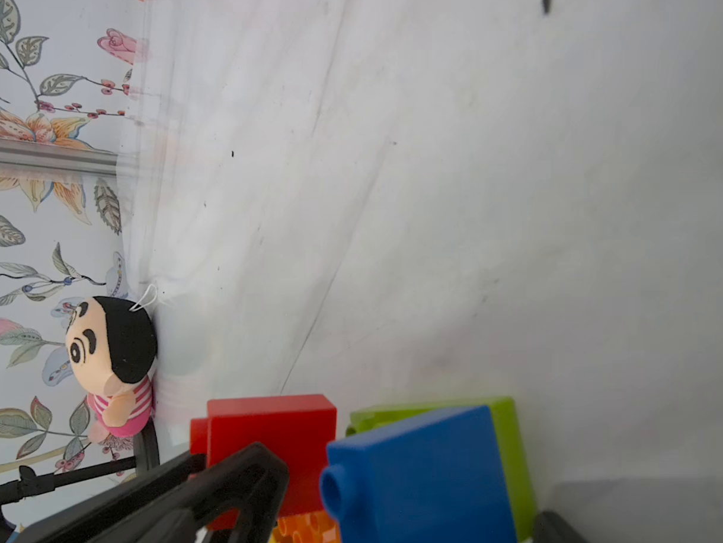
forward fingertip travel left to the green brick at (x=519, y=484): 0.7 centimetres
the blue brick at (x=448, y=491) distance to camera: 7.4 centimetres
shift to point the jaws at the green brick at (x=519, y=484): 3.8 centimetres to the right; 1.0 centimetres up
